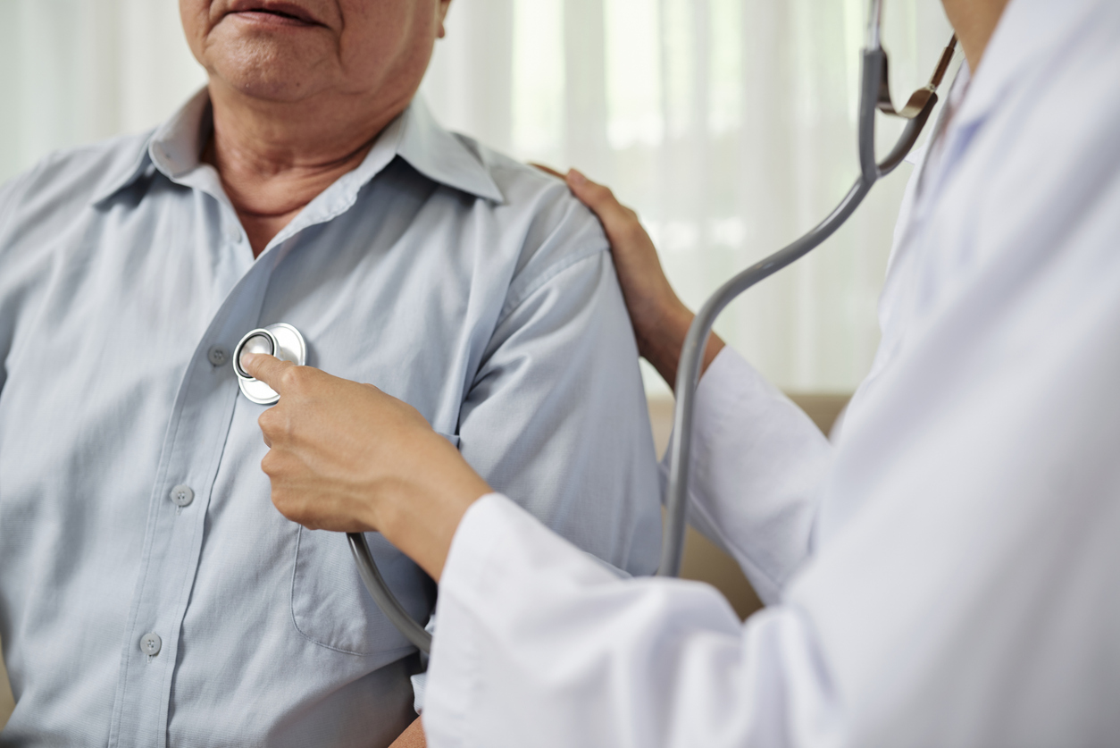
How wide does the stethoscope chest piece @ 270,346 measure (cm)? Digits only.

4.7

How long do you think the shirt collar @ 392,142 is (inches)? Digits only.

9.4

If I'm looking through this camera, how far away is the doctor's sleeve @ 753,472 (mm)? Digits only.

691

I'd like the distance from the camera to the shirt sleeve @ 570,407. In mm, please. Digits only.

641

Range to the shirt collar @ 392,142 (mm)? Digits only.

714

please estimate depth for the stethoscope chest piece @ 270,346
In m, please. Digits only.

0.647

